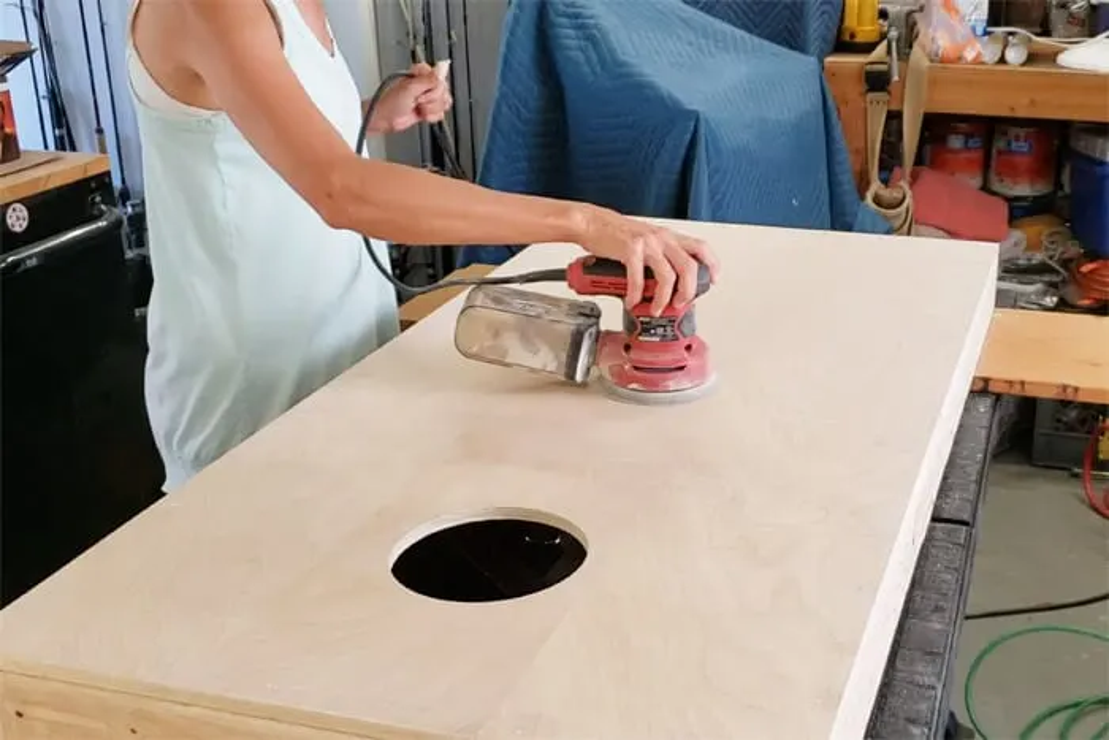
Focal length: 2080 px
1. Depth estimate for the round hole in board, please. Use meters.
1.63
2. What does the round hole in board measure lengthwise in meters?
0.15
